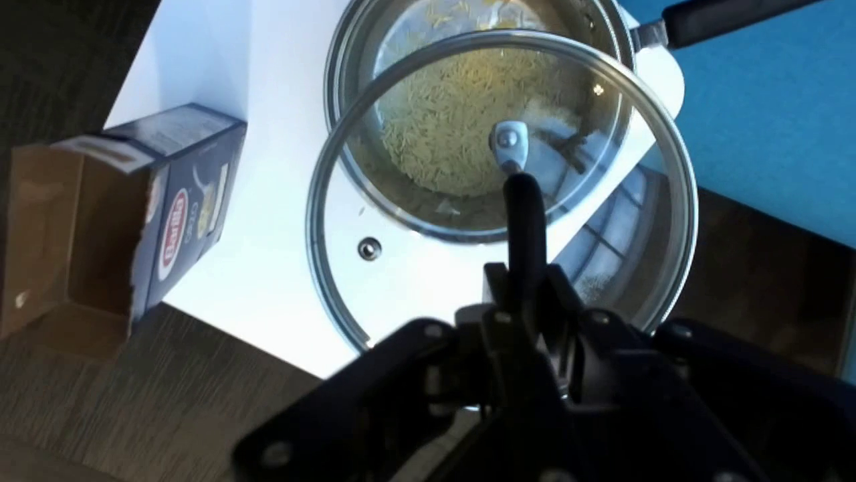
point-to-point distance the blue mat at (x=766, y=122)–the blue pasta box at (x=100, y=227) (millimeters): 655
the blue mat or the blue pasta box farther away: blue mat
